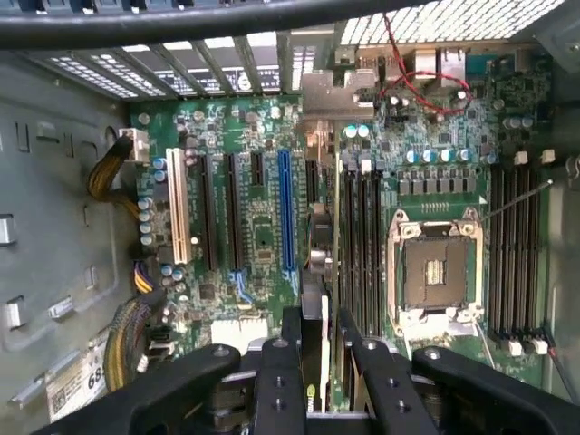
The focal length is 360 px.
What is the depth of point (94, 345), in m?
0.224
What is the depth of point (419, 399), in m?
0.079
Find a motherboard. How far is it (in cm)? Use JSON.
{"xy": [236, 188], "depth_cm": 26.9}
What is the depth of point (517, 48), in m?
0.240
